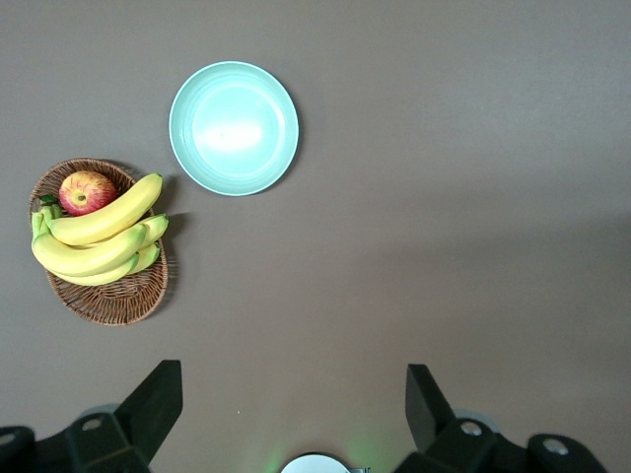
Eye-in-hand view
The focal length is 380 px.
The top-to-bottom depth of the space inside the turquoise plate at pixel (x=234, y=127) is 19 millimetres.
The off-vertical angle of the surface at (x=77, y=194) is 81°.
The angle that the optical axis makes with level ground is 78°.
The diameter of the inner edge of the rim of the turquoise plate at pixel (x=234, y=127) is 185 millimetres.
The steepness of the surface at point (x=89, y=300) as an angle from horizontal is 36°.
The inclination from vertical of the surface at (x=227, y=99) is 89°.
